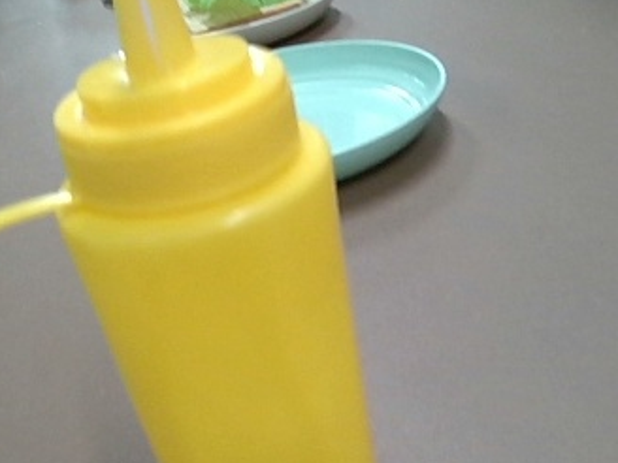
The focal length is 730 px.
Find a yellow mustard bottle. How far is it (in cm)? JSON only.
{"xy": [198, 221], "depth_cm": 10.4}
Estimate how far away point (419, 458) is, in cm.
23.6
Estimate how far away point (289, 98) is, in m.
0.107
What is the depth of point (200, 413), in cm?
12.5
